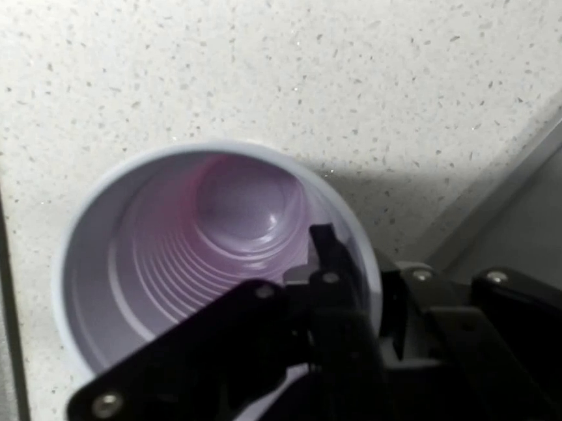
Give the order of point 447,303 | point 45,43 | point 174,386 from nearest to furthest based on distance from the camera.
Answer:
point 174,386 → point 447,303 → point 45,43

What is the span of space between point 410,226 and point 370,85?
0.08 meters

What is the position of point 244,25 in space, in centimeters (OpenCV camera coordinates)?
(-1.7, -8.8, 22.4)

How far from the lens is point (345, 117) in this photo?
23.7 centimetres

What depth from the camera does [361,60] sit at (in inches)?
9.09

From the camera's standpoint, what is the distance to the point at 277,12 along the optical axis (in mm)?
223

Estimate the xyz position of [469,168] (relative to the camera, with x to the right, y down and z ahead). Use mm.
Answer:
(95, -21, 247)

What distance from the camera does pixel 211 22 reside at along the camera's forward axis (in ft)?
0.73

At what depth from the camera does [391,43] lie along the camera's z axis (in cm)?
22.9

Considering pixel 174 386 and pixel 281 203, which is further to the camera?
pixel 281 203

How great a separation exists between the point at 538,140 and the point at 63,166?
23.4cm

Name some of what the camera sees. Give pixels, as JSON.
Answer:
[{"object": "cup", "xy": [143, 250]}]

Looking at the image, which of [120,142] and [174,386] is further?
[120,142]

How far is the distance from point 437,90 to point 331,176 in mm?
66

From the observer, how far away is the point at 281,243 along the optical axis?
241 millimetres

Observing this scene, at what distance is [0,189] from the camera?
240 millimetres

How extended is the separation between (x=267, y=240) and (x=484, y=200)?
0.11 meters

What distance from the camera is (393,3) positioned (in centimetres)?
22.5
